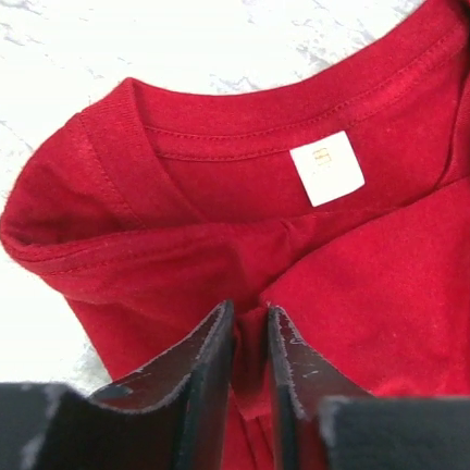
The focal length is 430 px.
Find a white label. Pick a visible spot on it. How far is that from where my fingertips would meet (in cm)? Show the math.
Where the fingertips would meet: pixel (250, 314), depth ≈ 14.9 cm
White label: pixel (328, 165), depth ≈ 17.3 cm
Forward = object depth - fingertip depth = 17.3 - 14.9 = 2.4 cm
Right of the fingertips ≈ 3.1 cm
Down from the fingertips ≈ -5.8 cm
Straight-line distance = √(forward² + right² + down²) = √(2.4² + 3.1² + (-5.8)²) = 7.0 cm
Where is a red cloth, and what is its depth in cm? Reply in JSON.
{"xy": [448, 277], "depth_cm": 18.6}
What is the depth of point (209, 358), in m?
0.096
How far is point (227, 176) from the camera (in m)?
0.164
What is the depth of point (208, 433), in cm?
9.4
